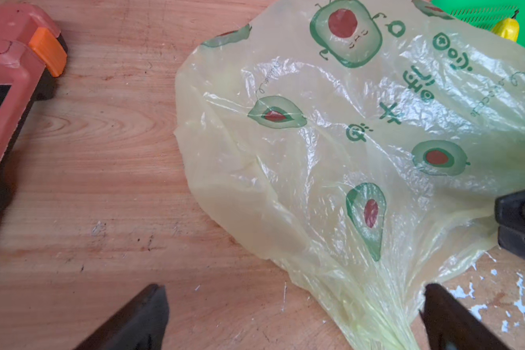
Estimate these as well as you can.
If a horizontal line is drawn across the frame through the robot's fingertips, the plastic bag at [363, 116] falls above it.
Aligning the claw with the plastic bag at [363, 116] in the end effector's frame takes 6 cm right and 1 cm up.
